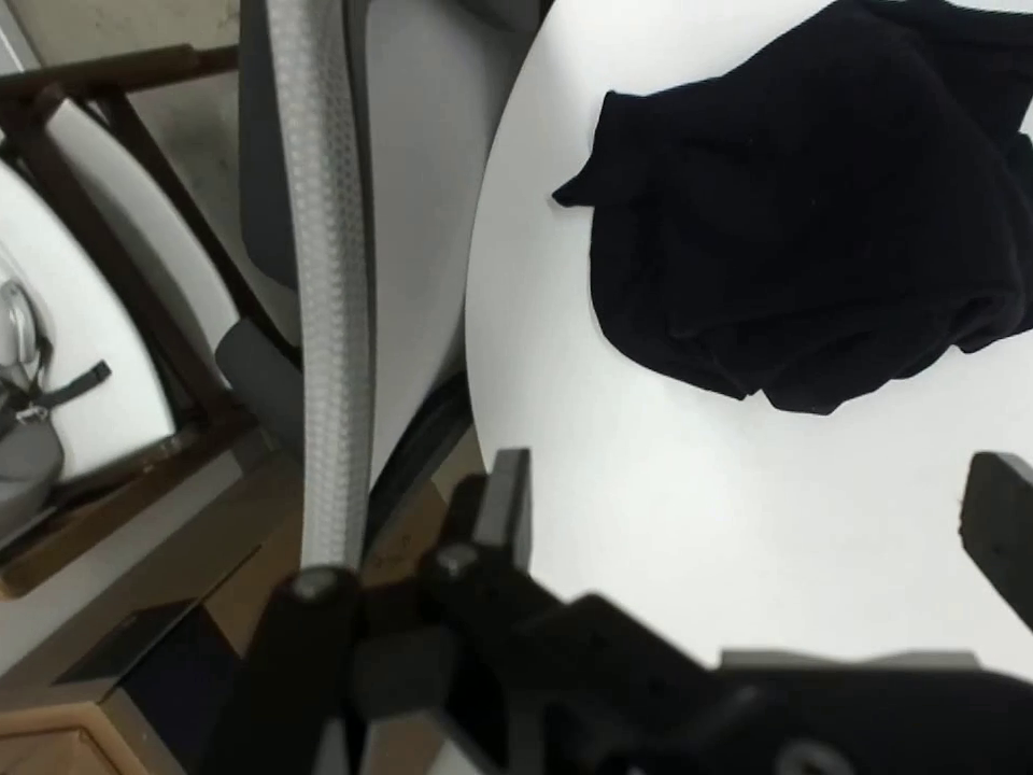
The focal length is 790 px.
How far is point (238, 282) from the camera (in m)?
1.115
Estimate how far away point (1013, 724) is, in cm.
8.7
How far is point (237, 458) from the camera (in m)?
1.630
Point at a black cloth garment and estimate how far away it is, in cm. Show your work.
Pixel: (832, 227)
Endpoints: (593, 303), (1018, 131)
Span in pixels = sqrt((1018 - 593)^2 + (303 - 131)^2) = 458 px
Actual span ≈ 29.0 cm
Distance from the camera = focal length * actual span / span in pixels = 790 * 29.0 / 458 = 50.0 cm
